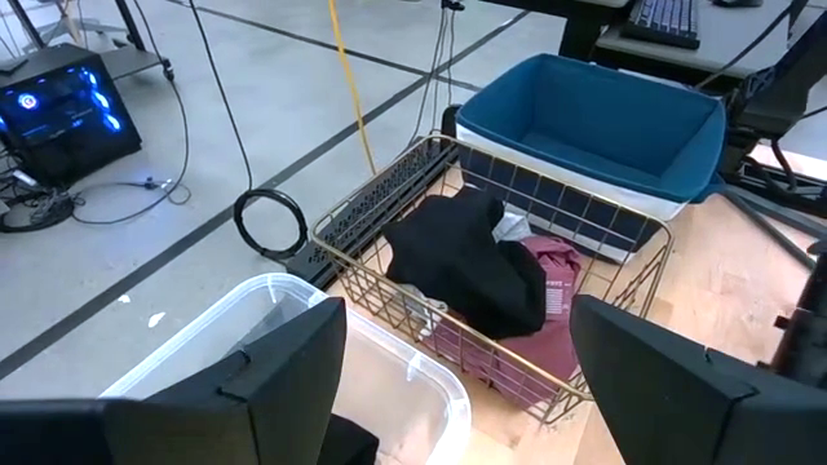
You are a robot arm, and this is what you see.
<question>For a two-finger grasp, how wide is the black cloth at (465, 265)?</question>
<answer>14.7 cm wide.</answer>
